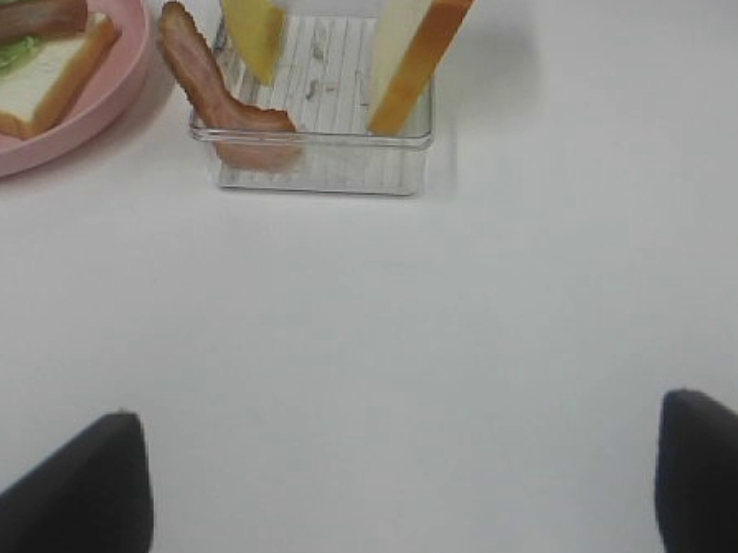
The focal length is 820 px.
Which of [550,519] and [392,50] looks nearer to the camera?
[550,519]

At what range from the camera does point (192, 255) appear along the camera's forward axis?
45.1cm

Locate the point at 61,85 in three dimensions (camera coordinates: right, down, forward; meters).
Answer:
(-0.188, -0.117, 0.509)

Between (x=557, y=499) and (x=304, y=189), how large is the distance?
0.22 m

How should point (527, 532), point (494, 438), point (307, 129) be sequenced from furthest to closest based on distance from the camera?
point (307, 129)
point (494, 438)
point (527, 532)

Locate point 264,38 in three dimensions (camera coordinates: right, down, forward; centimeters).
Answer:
(-6.9, -15.8, 54.6)

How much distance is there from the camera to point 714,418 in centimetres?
10.6

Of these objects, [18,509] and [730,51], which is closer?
[18,509]

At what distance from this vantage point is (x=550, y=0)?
0.59m

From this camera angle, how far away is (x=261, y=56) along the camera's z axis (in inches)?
21.09

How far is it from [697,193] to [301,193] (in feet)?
0.75

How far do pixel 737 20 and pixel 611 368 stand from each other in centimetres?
31.6

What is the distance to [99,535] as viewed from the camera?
0.336 feet

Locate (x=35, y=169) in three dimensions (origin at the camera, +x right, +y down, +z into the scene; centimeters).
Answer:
(-19.5, -6.3, 49.1)

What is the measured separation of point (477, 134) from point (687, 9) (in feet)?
0.68

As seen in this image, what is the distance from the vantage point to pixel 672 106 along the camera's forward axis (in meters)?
0.52

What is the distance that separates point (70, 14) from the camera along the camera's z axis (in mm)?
527

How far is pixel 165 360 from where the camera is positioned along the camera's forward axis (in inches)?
16.12

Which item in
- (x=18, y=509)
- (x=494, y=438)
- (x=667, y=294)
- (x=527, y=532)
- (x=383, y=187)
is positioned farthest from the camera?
(x=383, y=187)

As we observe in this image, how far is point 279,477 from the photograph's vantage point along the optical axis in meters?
0.37

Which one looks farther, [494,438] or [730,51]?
[730,51]

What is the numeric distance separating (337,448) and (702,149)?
0.29 metres

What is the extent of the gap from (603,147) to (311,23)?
0.22 metres
